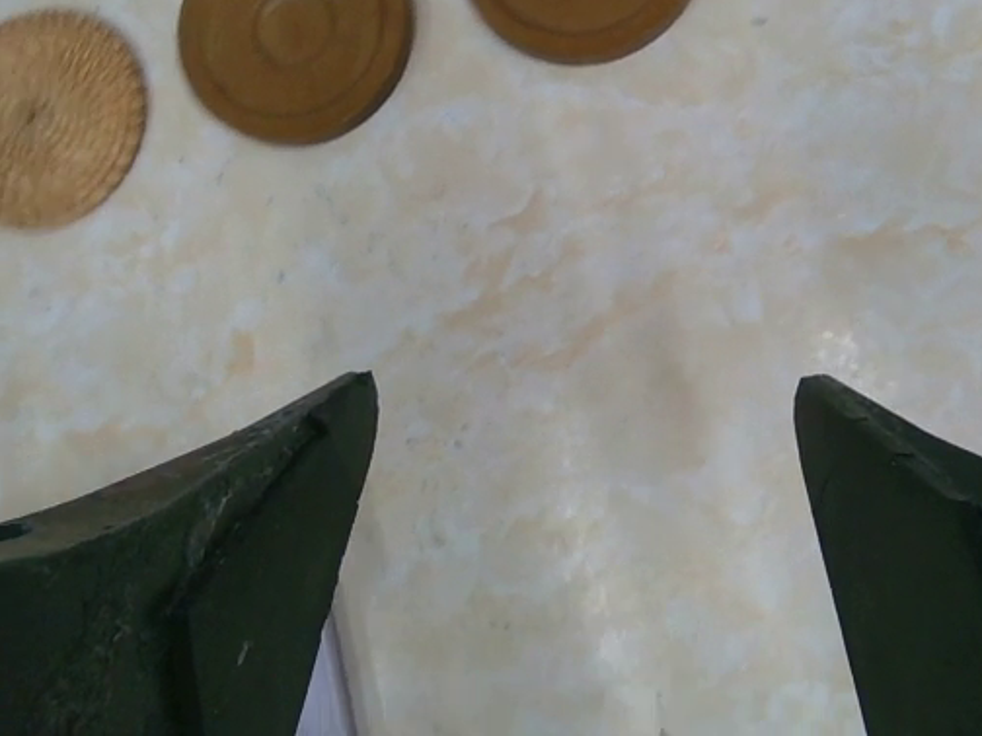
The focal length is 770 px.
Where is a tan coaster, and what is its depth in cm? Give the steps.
Position in the image: (61, 74)
Edges: (63, 10), (63, 222)
Span in the image = 222 - 10 = 212 px
True span ≈ 10.3 cm
Distance from the camera = focal length · true span / span in the image = 770 · 10.3 / 212 = 37.4 cm
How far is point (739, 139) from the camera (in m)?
0.32
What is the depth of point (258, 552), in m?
0.10
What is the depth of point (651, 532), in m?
0.31
